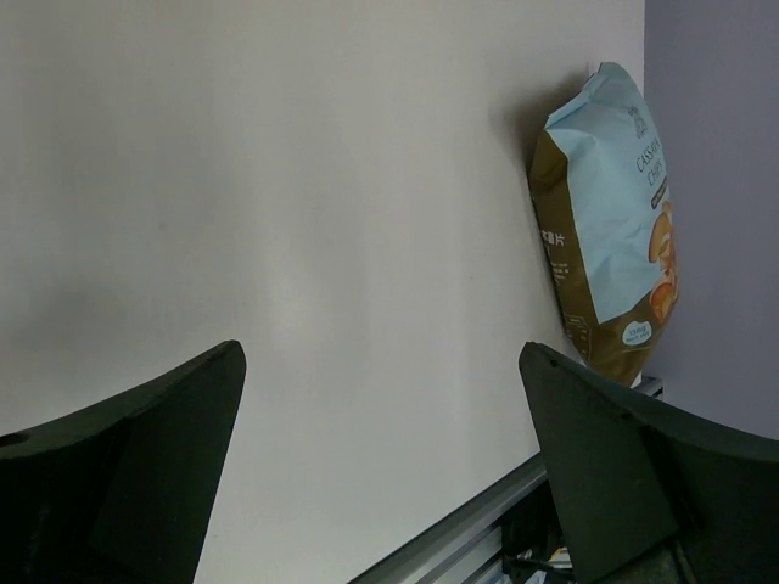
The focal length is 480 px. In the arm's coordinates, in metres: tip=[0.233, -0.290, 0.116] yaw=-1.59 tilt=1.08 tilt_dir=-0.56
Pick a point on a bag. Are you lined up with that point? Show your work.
Bag: pixel (599, 183)
Spot straight below the gripper: (235, 333)
Offset right in the image: about 0.252 m
Offset up in the image: about 0.104 m
Image right, in the arm's axes = (cos(yaw), sin(yaw)) = (cos(-1.59), sin(-1.59)) = (-0.019, -1.000)
Image up, in the arm's axes = (-sin(yaw), cos(yaw)) = (1.000, -0.019)
Move = offset right * image right + offset up * image up = 0.252 * (-0.019, -1.000) + 0.104 * (1.000, -0.019) = (0.099, -0.254) m
New position = tip + move = (0.233, -0.290) + (0.099, -0.254) = (0.332, -0.544) m
Length of the move = sqrt(0.099^2 + (-0.254)^2) = 0.273 m
Lined up (within 0.02 m)? 0.273 >= 0.02, so no
